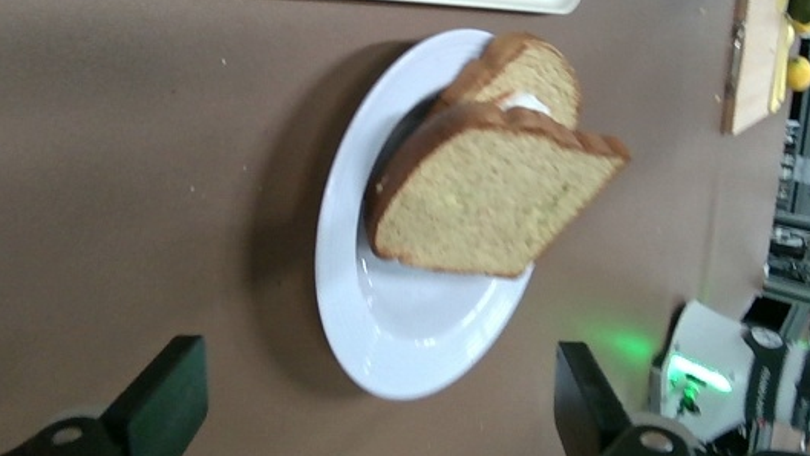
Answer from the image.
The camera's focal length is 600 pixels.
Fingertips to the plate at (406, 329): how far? 19.5 cm
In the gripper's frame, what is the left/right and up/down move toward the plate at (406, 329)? 0.2 cm to the right, 6.2 cm down
